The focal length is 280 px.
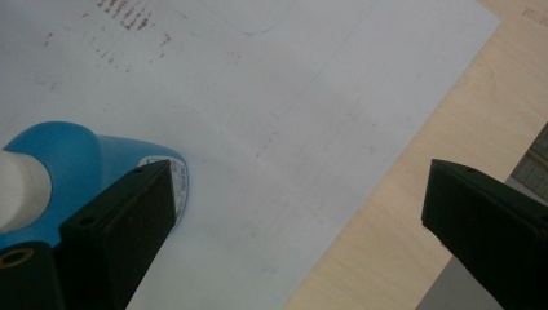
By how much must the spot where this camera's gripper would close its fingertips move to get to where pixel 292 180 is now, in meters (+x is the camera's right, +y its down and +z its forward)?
(0.013, 0.022, 0.206)

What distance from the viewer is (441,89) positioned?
31.9 cm

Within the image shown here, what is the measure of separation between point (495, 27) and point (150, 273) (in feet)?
1.604

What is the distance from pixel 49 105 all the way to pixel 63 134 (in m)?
0.253

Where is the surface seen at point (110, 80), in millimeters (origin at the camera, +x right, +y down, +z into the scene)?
(-194, -88, 331)

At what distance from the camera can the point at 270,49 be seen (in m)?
0.329

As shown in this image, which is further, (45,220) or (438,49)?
(438,49)

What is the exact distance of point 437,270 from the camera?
310 millimetres

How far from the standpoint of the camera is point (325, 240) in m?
0.314

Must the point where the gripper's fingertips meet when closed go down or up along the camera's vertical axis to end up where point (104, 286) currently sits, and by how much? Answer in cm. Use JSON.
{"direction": "down", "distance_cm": 2.2}

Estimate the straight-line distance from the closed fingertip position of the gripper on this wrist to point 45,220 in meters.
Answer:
0.122

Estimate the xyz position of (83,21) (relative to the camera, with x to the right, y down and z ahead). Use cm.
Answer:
(-22.9, -16.1, 33.5)

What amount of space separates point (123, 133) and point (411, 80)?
13.42 inches

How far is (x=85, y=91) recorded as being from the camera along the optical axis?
13.10 inches

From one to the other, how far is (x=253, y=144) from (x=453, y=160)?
22.7 cm

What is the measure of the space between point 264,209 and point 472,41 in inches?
12.12

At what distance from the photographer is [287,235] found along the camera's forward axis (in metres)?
0.316

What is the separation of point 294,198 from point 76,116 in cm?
27.6

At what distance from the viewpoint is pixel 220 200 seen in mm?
321

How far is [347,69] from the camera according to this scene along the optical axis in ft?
1.062

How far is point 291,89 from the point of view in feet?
1.066

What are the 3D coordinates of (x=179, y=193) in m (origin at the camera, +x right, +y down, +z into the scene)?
(-0.097, 0.039, 0.286)

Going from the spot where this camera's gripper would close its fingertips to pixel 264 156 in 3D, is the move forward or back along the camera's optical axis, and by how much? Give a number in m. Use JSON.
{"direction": "forward", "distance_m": 0.209}

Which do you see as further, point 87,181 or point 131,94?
point 131,94

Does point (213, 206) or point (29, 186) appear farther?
point (213, 206)
